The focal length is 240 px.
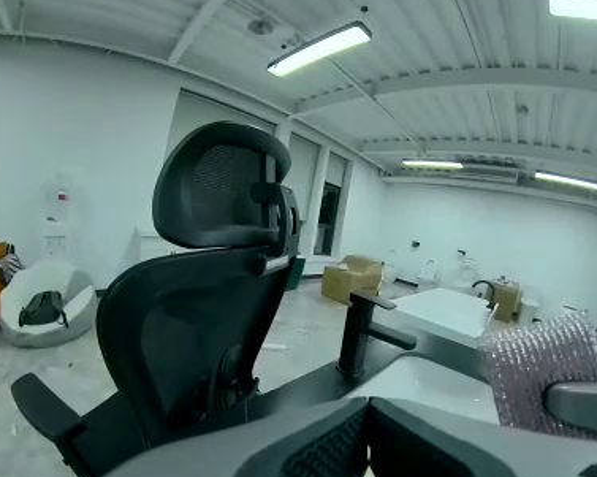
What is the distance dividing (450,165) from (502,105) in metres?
1.818

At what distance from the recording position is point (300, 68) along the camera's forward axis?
277.0 centimetres

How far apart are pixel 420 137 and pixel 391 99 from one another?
3.861 ft

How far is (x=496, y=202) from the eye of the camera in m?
3.528

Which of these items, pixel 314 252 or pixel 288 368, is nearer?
pixel 288 368

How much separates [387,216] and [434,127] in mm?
2297

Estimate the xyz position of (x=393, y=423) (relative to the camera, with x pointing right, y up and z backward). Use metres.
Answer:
(0.031, -0.067, -0.065)

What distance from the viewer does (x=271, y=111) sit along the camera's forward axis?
366.5 cm

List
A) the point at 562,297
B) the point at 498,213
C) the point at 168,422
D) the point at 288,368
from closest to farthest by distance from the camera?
the point at 168,422, the point at 288,368, the point at 562,297, the point at 498,213

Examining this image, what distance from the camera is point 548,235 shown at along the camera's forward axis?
274.8 cm

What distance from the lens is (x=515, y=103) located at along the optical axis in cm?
187.7

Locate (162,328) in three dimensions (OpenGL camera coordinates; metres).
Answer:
(-0.171, -0.102, -0.276)

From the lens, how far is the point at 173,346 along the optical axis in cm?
31.1

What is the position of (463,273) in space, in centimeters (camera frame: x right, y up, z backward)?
(314.0, -59.4, -384.4)

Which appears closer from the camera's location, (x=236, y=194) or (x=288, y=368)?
(x=236, y=194)

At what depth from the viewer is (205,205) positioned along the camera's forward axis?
34.2 cm

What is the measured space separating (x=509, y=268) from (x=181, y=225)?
4.878 m

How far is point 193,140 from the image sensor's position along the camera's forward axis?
12.58 inches

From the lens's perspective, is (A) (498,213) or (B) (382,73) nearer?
(B) (382,73)

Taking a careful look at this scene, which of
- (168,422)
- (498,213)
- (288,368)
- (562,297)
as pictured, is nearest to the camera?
(168,422)

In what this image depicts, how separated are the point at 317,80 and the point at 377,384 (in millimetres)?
3444

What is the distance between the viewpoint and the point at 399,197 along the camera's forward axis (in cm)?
499.2

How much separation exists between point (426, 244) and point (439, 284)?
2.890ft
